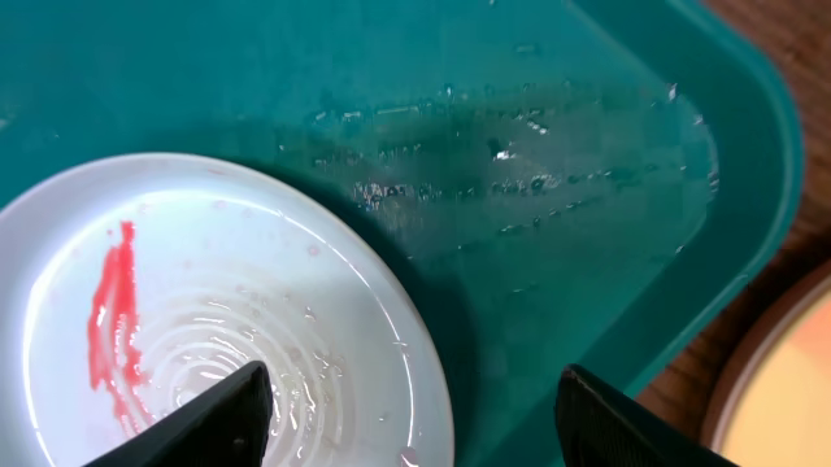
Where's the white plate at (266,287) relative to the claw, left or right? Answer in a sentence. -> To center on the white plate, the arm must translate left.
